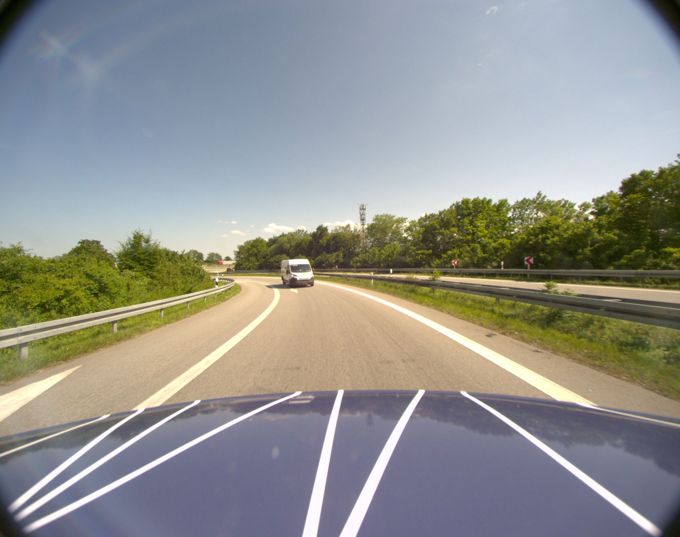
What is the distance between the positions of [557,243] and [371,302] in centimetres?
1451

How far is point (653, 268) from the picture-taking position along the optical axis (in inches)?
499

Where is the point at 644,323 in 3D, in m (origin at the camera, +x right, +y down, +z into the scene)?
(4.80, 0.82, 3.78)

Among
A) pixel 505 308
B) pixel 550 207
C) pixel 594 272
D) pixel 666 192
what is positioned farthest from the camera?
pixel 550 207

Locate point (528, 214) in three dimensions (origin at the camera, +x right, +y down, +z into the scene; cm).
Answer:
(2330, -712, 2977)

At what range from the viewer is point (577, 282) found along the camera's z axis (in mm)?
13370

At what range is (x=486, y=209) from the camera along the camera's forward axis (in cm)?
3089

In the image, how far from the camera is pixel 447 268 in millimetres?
27284

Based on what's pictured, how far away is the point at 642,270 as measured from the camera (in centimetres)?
1255

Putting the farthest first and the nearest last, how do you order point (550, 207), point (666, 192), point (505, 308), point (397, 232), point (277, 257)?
point (277, 257)
point (397, 232)
point (550, 207)
point (666, 192)
point (505, 308)

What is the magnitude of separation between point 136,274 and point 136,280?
402 millimetres

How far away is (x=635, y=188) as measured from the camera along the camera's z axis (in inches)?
593

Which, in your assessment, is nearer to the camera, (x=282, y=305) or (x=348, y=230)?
(x=282, y=305)

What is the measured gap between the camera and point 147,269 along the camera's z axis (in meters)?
15.2

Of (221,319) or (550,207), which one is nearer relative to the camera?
(221,319)

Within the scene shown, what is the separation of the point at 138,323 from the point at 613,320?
1337 cm

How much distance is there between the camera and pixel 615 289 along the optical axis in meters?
11.4

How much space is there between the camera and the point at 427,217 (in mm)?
35147

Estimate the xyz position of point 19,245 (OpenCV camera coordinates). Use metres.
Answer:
(-11.84, -0.93, 8.77)

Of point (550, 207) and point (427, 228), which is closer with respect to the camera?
point (550, 207)

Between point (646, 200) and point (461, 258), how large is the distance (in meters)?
14.1

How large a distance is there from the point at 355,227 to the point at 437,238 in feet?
83.0

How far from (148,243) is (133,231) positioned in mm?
1019
